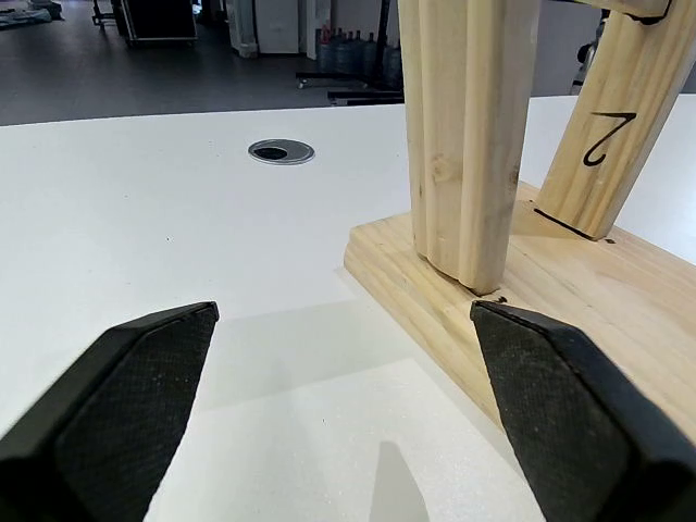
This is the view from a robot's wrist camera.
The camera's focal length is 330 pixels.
Determine the distance from the spot at pixel [110, 175] to the round metal grommet at [280, 151]. Measure in cm.
13.9cm
Determine the distance from the spot at pixel [460, 22] to the spot at pixel [402, 323]. Measure in cm.
12.2cm
Determine the distance from the spot at pixel [266, 160] to the spot at pixel [426, 427]. Measure in cm.
25.8cm
Determine the distance from the spot at pixel [442, 100] to the spot at pixel [281, 365]. Measure in cm.
12.6cm
I'd like the distance from the camera to the round metal grommet at [280, 151]. Measure in cm.
31.4cm
